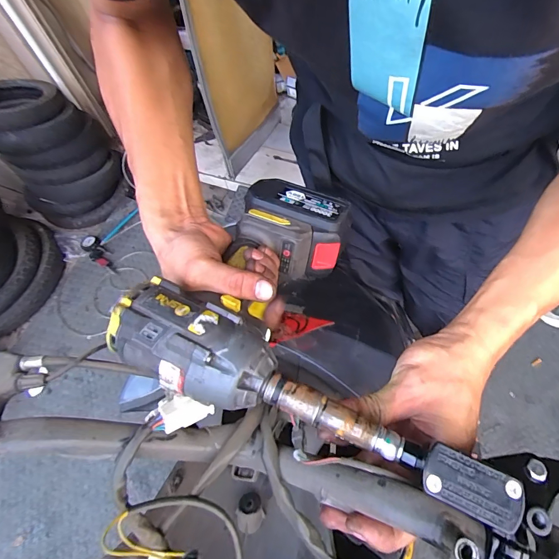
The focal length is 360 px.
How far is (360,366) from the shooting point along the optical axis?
37.4cm

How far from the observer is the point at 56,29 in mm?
1484

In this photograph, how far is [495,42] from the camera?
0.608 feet

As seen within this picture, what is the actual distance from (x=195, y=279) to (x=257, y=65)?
119.9 cm

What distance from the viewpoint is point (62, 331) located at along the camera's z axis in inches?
61.23

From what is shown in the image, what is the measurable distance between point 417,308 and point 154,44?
1.976 ft

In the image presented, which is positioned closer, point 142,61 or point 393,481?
point 393,481

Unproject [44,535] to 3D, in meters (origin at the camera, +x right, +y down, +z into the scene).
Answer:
(-0.665, 0.728, 1.198)

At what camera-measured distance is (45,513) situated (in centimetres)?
123.7

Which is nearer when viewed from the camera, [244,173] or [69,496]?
[69,496]

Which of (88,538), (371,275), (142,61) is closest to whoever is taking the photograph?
(142,61)

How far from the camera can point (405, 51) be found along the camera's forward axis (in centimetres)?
21.4

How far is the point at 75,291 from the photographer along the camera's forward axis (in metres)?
1.57

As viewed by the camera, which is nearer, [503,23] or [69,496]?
[503,23]

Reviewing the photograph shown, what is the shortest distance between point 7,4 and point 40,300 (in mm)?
1114

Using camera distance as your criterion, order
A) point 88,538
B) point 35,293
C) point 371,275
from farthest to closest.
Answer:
point 35,293 > point 88,538 > point 371,275

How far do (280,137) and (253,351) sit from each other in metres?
1.65

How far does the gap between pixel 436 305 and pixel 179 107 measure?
1.789 feet

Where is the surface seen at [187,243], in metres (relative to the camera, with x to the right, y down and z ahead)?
(-0.076, -0.032, 0.315)

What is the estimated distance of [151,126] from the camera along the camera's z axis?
0.36 metres

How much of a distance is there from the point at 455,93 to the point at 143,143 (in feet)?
0.91

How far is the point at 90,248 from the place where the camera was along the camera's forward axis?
5.441 ft

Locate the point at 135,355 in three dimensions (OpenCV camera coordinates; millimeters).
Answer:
(-98, 51, 269)
